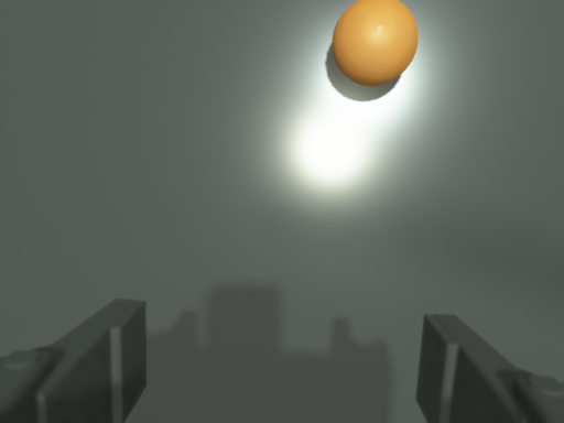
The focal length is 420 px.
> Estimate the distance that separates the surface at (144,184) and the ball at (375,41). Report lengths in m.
about 0.143 m
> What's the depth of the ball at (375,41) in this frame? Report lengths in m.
about 0.179 m
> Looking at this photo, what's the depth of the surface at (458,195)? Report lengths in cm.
about 22.0 cm
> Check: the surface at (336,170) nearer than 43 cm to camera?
yes
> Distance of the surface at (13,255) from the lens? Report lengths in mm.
about 247 mm
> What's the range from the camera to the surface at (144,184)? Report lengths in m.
about 0.235 m
